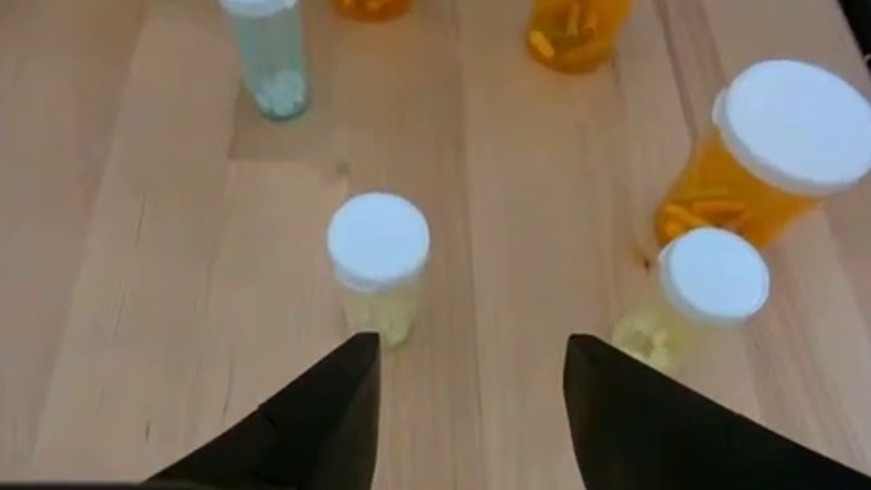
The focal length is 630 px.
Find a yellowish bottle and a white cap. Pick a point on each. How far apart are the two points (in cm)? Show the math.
Yellowish bottle: pixel (713, 277), depth: about 16.4 cm
White cap: pixel (794, 119), depth: about 18.2 cm
Gap across the image: about 5.7 cm
Depth gap = 18.2 - 16.4 = 1.8 cm
Distance = sqrt(gap across the image^2 + depth gap^2) = sqrt(5.7^2 + 1.8^2) = 6.0 cm
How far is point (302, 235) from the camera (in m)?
0.231
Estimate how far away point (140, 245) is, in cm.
22.7
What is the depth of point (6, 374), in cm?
20.3
